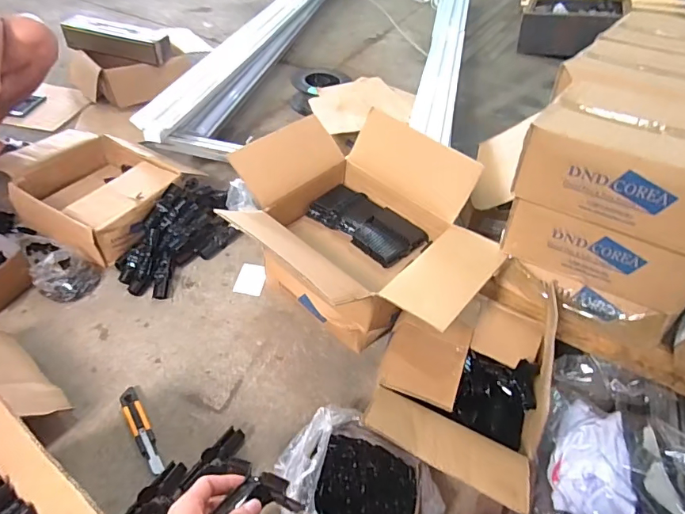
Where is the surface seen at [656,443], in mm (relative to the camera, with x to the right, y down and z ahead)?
(521, 310, 774)

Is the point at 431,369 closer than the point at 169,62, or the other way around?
the point at 431,369

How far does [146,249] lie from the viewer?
44.51 inches

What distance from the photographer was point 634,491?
73.4 centimetres

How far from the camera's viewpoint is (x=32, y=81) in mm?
1216

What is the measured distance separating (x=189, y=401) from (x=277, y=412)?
0.18m

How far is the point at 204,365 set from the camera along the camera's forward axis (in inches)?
38.48

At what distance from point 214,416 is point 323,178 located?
56.2 cm

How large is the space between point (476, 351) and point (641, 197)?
1.327ft

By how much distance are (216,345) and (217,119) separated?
32.15 inches

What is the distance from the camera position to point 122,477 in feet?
2.64

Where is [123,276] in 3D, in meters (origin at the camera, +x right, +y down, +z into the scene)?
(-0.531, 0.045, 1.111)

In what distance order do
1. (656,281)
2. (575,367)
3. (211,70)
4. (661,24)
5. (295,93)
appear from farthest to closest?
(295,93) → (211,70) → (661,24) → (575,367) → (656,281)

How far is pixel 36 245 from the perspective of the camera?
3.849 feet

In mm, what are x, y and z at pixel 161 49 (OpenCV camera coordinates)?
(-641, -733, 1602)

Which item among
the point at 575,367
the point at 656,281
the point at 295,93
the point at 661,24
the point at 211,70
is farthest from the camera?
the point at 295,93

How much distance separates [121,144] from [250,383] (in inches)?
31.18

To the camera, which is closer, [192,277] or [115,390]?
[115,390]

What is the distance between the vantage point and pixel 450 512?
2.711 ft

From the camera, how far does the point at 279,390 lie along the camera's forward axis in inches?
37.67

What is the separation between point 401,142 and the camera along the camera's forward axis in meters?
1.02

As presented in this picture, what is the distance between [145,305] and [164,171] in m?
0.37

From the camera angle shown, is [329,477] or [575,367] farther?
[575,367]
